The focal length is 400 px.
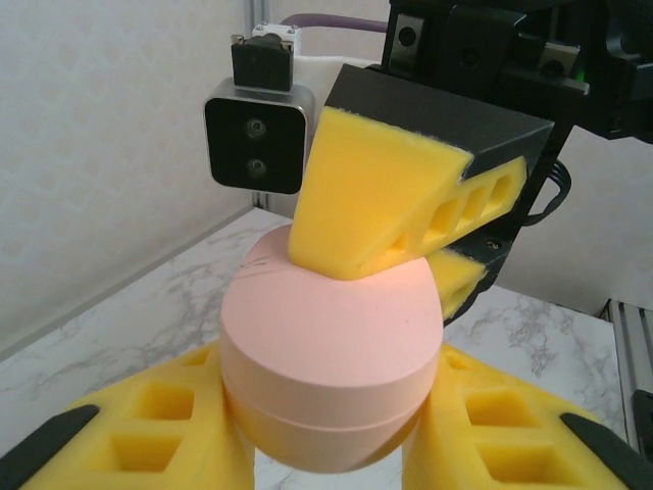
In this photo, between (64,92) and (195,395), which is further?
(64,92)

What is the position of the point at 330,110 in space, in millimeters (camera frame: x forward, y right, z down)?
(85, 1, -28)

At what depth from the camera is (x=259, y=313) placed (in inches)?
2.76

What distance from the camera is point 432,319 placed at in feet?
0.23

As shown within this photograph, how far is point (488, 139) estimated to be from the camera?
8.3cm

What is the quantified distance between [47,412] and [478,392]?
0.53 m

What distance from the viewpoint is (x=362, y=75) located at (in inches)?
4.09

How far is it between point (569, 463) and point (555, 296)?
0.80m

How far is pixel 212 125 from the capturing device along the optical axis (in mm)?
158

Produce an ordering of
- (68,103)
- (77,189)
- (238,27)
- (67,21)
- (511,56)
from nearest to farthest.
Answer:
(511,56), (67,21), (68,103), (77,189), (238,27)

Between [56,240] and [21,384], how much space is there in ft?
0.63

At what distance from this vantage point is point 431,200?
77mm

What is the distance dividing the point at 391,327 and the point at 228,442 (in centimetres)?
3.4

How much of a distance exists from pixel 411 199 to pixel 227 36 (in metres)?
0.77

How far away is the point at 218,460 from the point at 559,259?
77.7 cm

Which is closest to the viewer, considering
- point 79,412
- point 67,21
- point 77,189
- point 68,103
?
point 79,412

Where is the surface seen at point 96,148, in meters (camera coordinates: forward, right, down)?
(0.563, -0.322, -0.137)

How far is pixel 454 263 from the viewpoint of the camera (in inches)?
4.86

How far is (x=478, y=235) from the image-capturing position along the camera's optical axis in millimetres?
138

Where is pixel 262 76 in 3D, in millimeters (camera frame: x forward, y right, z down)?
(151, -23, -64)

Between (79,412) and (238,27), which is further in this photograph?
(238,27)

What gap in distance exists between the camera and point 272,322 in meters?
0.07

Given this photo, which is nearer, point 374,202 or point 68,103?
point 374,202
